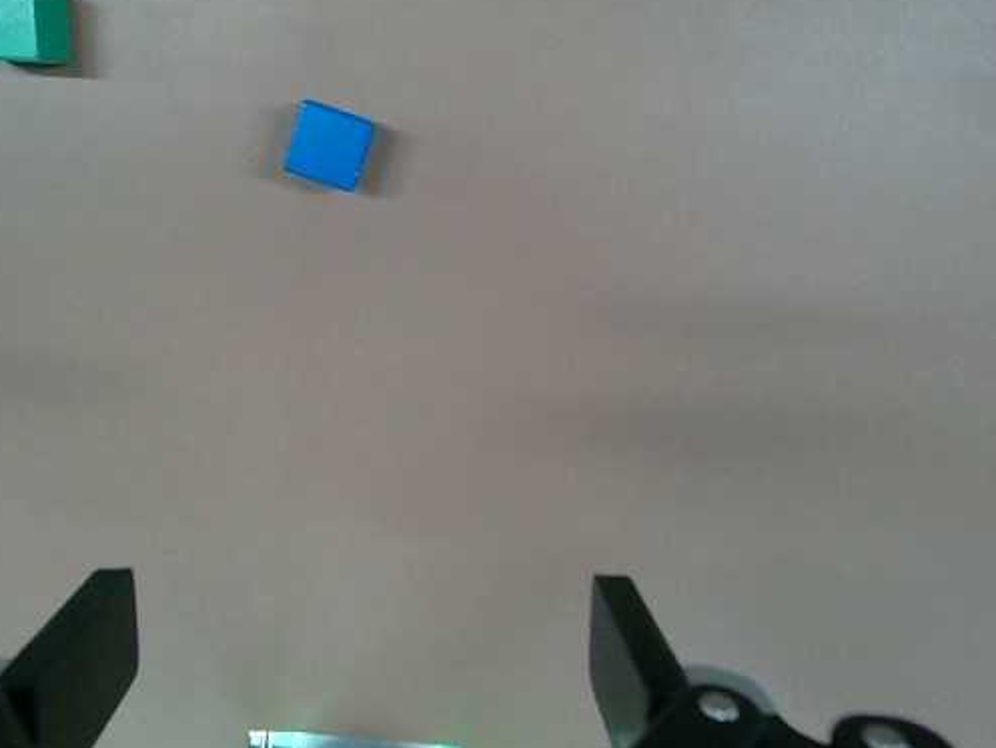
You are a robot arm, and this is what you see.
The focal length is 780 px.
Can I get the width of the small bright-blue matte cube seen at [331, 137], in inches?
2.0 in.
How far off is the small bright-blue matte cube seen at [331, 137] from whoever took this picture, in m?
0.518 m.
